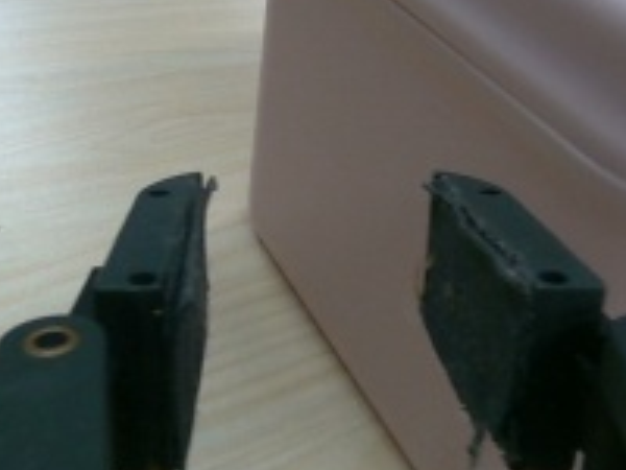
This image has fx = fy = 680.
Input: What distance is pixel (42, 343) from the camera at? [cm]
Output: Somewhere near 6.8 cm.
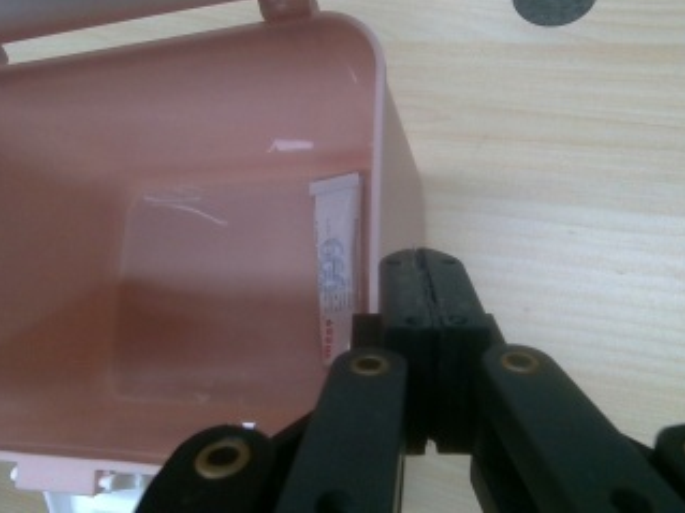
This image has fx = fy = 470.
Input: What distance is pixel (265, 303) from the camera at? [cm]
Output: Somewhere near 28.0 cm.
